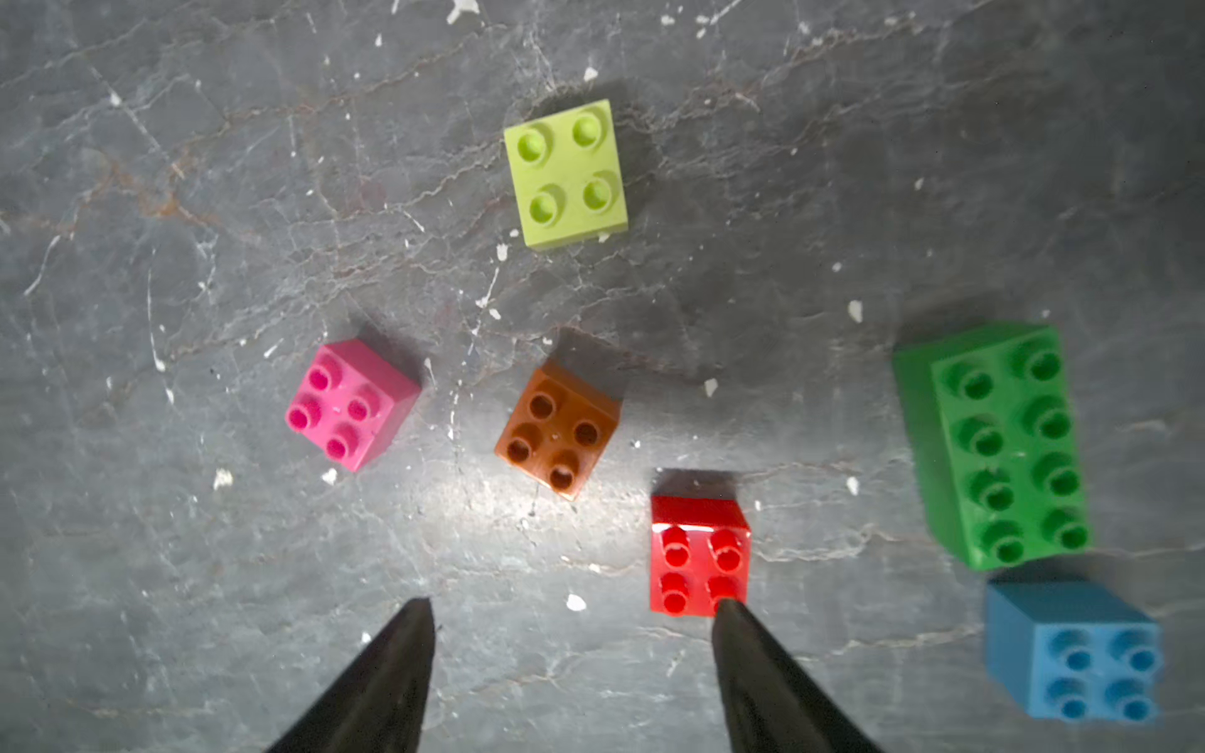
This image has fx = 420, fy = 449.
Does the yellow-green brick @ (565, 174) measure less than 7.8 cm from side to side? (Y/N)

Y

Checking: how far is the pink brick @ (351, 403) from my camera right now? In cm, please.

14.5 cm

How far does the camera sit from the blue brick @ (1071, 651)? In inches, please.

5.0 in

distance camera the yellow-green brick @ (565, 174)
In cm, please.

12.3 cm

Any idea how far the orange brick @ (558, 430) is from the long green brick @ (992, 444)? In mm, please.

127 mm

